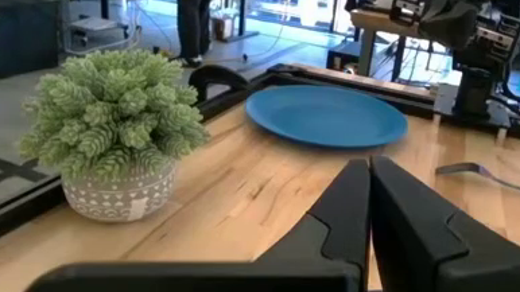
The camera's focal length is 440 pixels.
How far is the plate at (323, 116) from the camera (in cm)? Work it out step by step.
Actual size ≈ 23.6 cm
Edge pixels: (246, 108), (406, 124)
Apparent size = sqrt((406 - 246)^2 + (124 - 108)^2) = 161 px
Distance from the camera = focal length * actual size / apparent size = 440 * 23.6 / 161 = 64.5 cm
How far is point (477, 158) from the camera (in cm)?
62.0
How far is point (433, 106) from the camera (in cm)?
75.7
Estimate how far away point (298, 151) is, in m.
0.569
